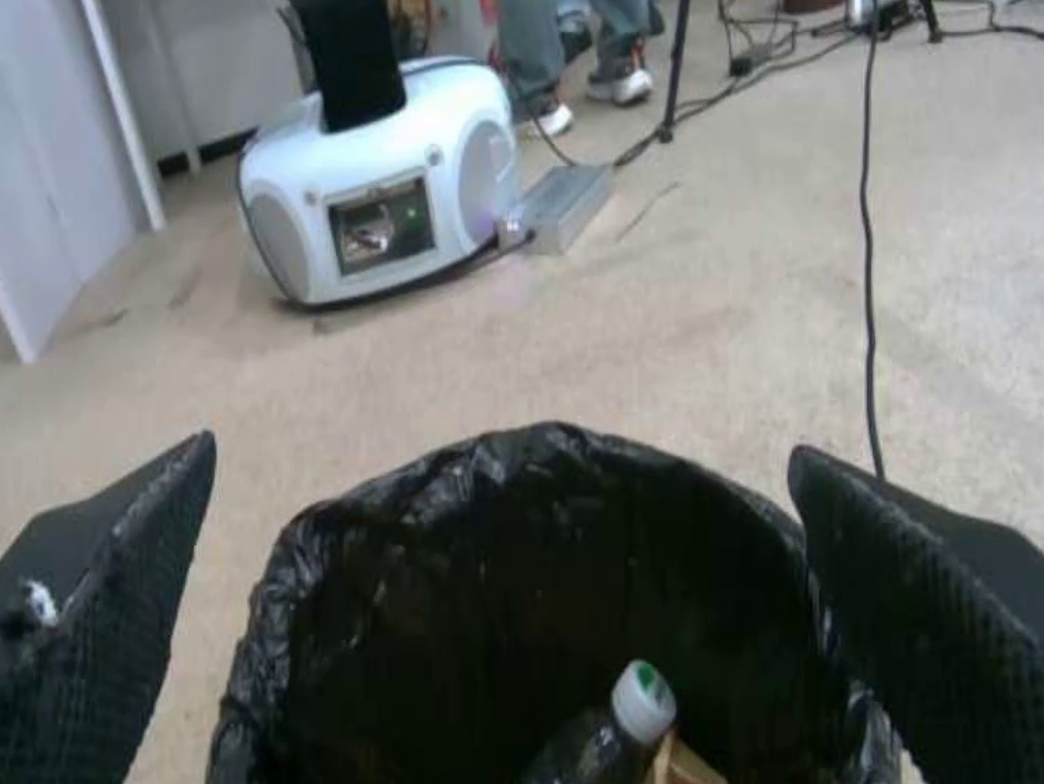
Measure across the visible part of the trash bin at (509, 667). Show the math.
Physical size ≈ 26.7 cm
Edges: (232, 668), (837, 667)
Size in pixels = √((837 - 232)² + (668 - 667)²) = 605 px
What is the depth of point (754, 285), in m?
0.980
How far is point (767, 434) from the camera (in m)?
0.766
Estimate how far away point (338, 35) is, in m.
1.111
